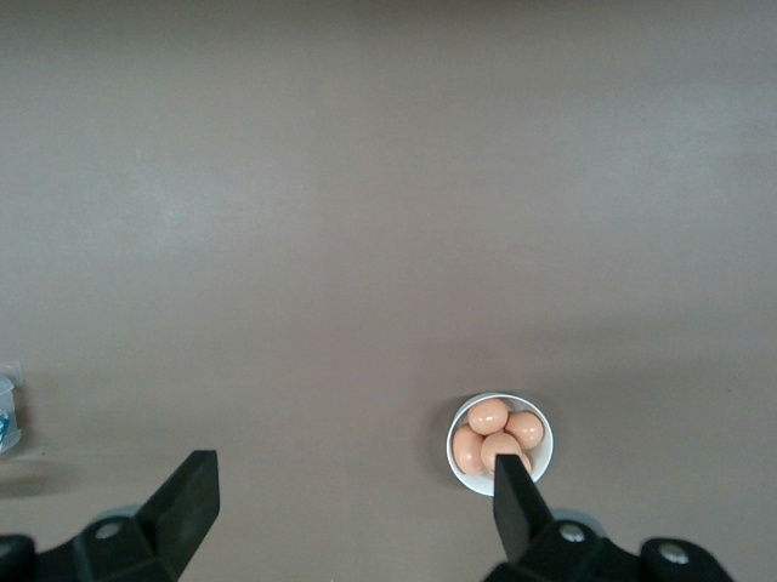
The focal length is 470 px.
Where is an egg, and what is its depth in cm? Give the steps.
Location: (487, 417)
Edge pixels: (469, 423), (508, 410)
Span in pixels = sqrt((508 - 469)**2 + (423 - 410)**2) = 41 px
Physical span ~ 4.6 cm
Distance from the camera = focal length * physical span / span in pixels = 470 * 4.6 / 41 = 52.7 cm
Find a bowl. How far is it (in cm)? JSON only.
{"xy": [481, 484], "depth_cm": 52.5}
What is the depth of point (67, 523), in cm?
57.8
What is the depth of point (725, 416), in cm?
55.7
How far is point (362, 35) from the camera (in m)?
0.51
